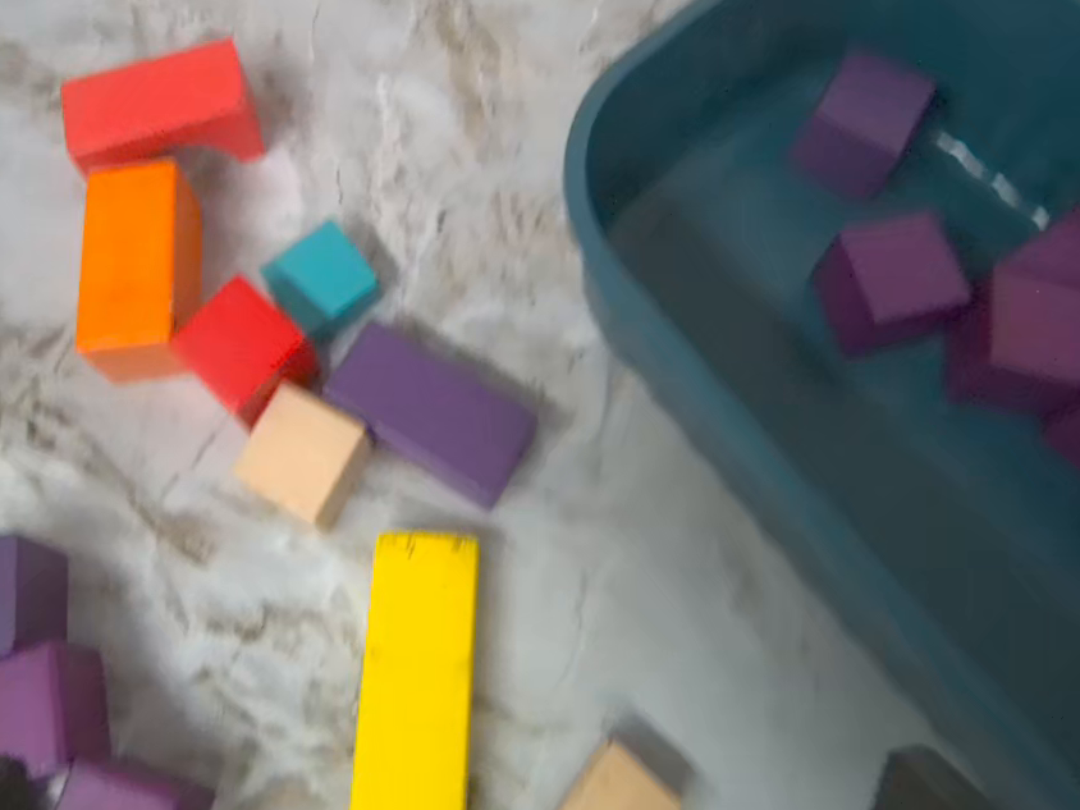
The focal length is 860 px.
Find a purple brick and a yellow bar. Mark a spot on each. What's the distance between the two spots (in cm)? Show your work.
Purple brick: at (420, 399), depth ≈ 26.0 cm
Yellow bar: at (420, 628), depth ≈ 23.3 cm
Gap in the image plane ≈ 5.5 cm
Depth gap = 26.0 - 23.3 = 2.7 cm
Straight-line distance = sqrt(gap in the image plane^2 + depth gap^2) = sqrt(5.5^2 + 2.7^2) = 6.1 cm
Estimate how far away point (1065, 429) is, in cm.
24.6
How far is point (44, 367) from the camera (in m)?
0.283
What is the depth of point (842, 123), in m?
0.271
